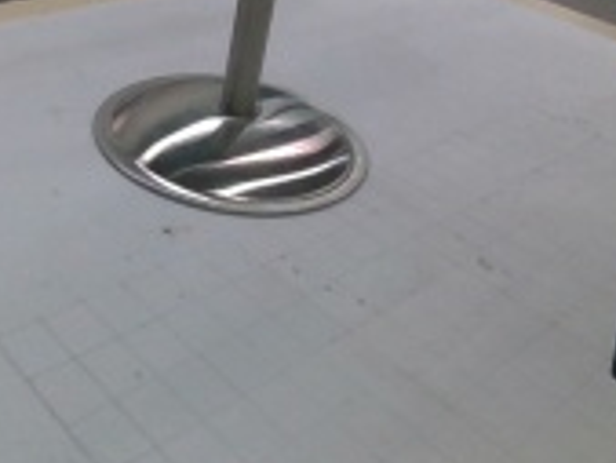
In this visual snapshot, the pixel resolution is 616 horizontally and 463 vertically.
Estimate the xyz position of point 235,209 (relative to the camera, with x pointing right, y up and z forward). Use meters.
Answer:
(-0.035, 0.010, 0.371)

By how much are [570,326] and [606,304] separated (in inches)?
1.18

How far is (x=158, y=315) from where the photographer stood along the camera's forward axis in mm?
304

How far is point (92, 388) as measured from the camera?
26.6 centimetres

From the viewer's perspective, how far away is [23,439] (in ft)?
0.796

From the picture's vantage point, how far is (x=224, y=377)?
0.936 feet

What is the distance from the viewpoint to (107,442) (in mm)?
250

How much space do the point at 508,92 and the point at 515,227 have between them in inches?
6.95

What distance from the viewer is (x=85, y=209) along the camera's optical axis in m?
0.349

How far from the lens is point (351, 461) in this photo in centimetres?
27.0

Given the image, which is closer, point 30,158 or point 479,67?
point 30,158

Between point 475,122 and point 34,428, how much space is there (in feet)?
1.148

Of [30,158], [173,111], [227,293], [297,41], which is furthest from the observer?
[297,41]

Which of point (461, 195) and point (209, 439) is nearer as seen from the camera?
point (209, 439)

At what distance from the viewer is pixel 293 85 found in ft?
1.649

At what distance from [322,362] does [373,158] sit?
169 mm

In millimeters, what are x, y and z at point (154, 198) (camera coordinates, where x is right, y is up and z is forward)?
(-73, 16, 368)

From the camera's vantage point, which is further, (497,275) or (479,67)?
(479,67)

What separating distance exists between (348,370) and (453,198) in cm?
15.1

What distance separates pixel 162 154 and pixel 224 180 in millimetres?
35

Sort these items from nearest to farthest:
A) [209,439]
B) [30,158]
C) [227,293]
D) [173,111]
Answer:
[209,439], [227,293], [30,158], [173,111]

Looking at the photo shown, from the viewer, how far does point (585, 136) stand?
20.73 inches

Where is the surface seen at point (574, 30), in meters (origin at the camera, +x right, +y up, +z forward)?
(0.219, 0.170, 0.706)
